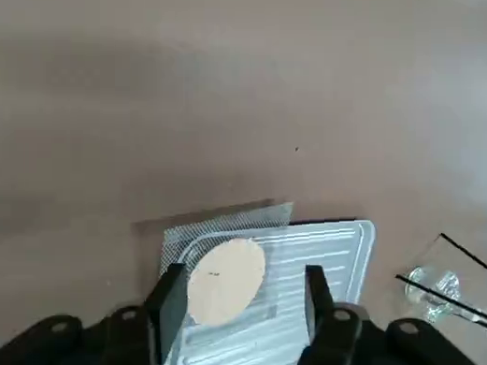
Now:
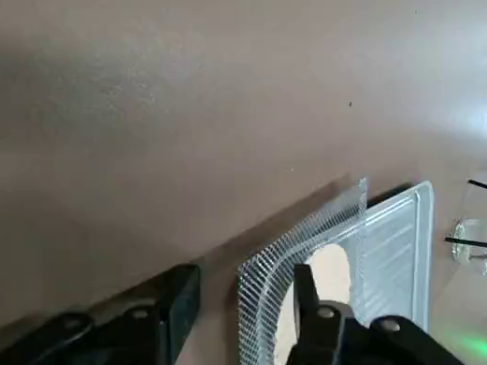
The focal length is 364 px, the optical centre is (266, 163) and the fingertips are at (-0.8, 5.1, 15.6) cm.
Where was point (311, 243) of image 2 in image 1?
[229, 235]
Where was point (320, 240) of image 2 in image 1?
[237, 235]
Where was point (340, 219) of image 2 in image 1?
[261, 226]
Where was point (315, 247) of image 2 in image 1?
[231, 238]
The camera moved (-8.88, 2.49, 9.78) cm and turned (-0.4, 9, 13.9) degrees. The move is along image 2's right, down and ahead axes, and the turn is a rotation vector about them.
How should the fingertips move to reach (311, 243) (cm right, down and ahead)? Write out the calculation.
Match in image 1: (229, 235)
Lens distortion: small
Corrected for the turn = (229, 235) rotated by (0.4, -9, -13.9) degrees = (189, 248)
Shift in x = 189 − 311 = -122 px
Pixels from centre = 189 − 266 = -77 px
Depth = (focal length × move right − pixels from centre × move ahead) / shift = (364 × (-8.88) − (-77) × 9.78) / (-122) = (-3232.32 − (-753.06)) / (-122) = -2479.26 / (-122) = 20.3 cm
Right of the camera = (x − centre x) × depth / focal length = (311 − 266) × 20.3 / 364 = 2.5 cm
Down from the camera = (y − centre y) × depth / focal length = (243 − 163) × 20.3 / 364 = 4.5 cm
From the fingertips = (right, down, depth) − fingertips = (2.5, 4.5, 20.3) − (-0.8, 5.1, 15.6) = (3.3, -0.6, 4.7) cm
Would closing now pinch that exact spot? no
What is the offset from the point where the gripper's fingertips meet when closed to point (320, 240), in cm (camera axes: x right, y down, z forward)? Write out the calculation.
Match in image 1: (237, 235)
Lens distortion: small
Corrected for the turn = (237, 235) rotated by (0.4, -9, -13.9) degrees = (197, 246)
Shift in x = 197 − 320 = -123 px
Pixels from centre = 197 − 266 = -69 px
Depth = (focal length × move right − pixels from centre × move ahead) / shift = (364 × (-8.88) − (-69) × 9.78) / (-123) = (-3232.32 − (-674.82)) / (-123) = -2557.5 / (-123) = 20.8 cm
Right of the camera = (x − centre x) × depth / focal length = (320 − 266) × 20.8 / 364 = 3.1 cm
Down from the camera = (y − centre y) × depth / focal length = (240 − 163) × 20.8 / 364 = 4.4 cm
From the fingertips = (right, down, depth) − fingertips = (3.1, 4.4, 20.8) − (-0.8, 5.1, 15.6) = (3.9, -0.7, 5.2) cm
Would closing now pinch that exact spot? no
